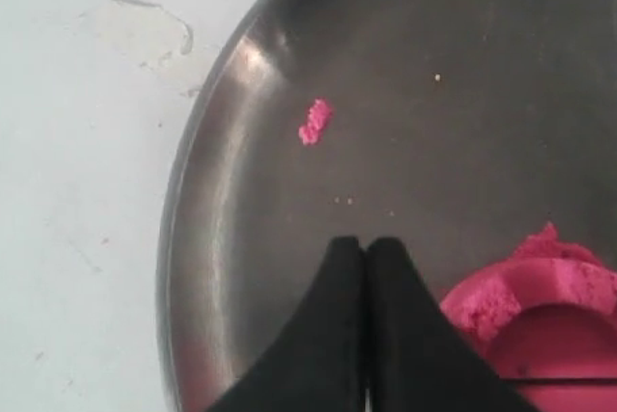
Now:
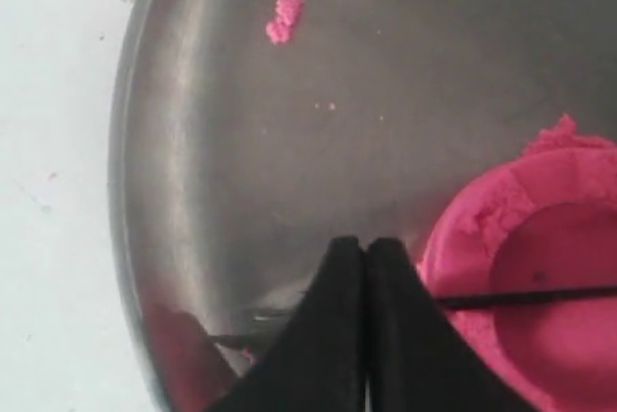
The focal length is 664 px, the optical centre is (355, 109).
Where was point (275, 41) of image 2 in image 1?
[305, 142]
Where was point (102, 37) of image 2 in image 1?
[160, 126]
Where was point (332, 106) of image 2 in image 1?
[349, 201]
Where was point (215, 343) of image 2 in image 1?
hidden
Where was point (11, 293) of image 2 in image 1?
[62, 344]
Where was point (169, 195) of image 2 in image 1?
[207, 268]
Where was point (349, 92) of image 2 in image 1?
[366, 189]
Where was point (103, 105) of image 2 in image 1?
[156, 184]
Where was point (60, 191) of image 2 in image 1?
[113, 257]
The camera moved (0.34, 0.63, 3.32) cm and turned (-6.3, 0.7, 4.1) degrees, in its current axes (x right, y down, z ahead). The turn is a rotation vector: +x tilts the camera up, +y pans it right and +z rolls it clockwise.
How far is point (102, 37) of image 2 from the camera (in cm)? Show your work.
In image 1: (160, 126)
Lens distortion: small
Without the rotation = (160, 126) rotated by (6.3, -0.7, -4.1) degrees = (150, 67)
Shift in x = 150 − 102 = 48 px
Pixels from centre = 150 − 355 = -205 px
Depth = (focal length × move right − pixels from centre × move ahead) ÷ shift = (664 × 0.34 − (-205) × 3.32) ÷ 48 = (225.76 − (-680.6)) ÷ 48 = 906.36 ÷ 48 = 18.9 cm
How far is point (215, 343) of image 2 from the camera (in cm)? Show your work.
In image 1: hidden, so can't triangulate
Depth ≈ 16.5 cm
